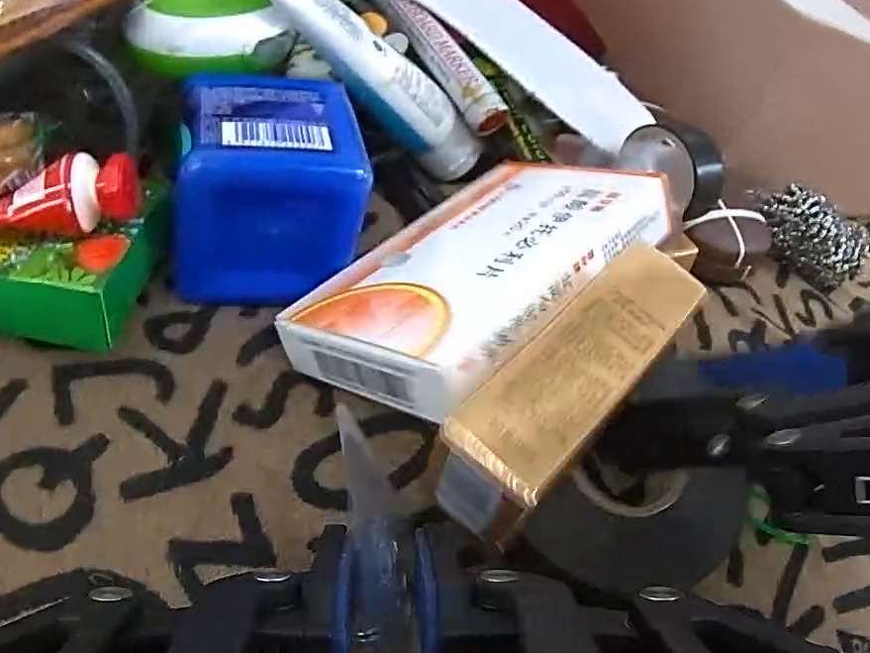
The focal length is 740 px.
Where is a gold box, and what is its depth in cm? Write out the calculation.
Location: (569, 389)
Edge pixels: (531, 340), (614, 411)
Span in the image = √((614 − 531)² + (411 − 340)²) = 109 px
Physical span ≈ 2.5 cm
Distance from the camera = focal length × physical span ÷ span in the image = 740 × 2.5 ÷ 109 = 17.0 cm
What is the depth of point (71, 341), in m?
0.195
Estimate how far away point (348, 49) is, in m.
0.240
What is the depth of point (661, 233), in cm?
22.2
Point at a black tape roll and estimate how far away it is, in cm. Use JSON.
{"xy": [638, 514], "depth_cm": 18.9}
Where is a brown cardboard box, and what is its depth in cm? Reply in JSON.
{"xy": [743, 20], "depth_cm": 28.8}
